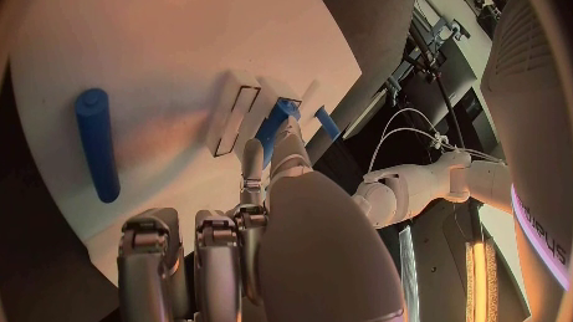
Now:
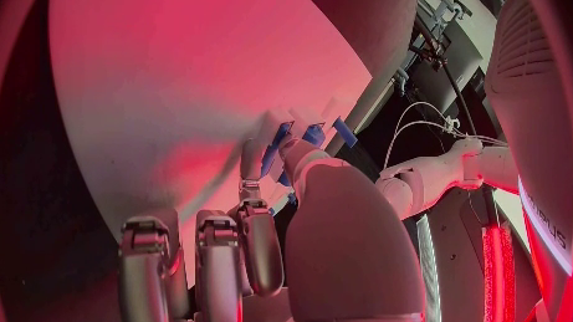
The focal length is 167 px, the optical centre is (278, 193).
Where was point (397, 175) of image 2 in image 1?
[381, 180]
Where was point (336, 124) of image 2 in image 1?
[319, 114]
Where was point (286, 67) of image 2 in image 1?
[256, 25]
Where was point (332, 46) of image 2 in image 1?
[315, 16]
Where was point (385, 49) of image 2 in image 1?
[378, 45]
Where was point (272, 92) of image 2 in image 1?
[239, 51]
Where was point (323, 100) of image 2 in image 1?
[305, 80]
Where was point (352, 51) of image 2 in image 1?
[339, 32]
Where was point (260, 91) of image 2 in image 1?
[223, 46]
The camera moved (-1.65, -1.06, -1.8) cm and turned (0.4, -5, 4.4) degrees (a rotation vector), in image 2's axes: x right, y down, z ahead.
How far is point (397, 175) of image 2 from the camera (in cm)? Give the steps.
Match in image 1: (381, 180)
Lens distortion: too large to triangulate
Depth by eye: about 34.2 cm
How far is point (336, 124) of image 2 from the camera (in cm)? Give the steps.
Match in image 1: (319, 114)
Lens distortion: too large to triangulate
Depth by eye: about 23.9 cm
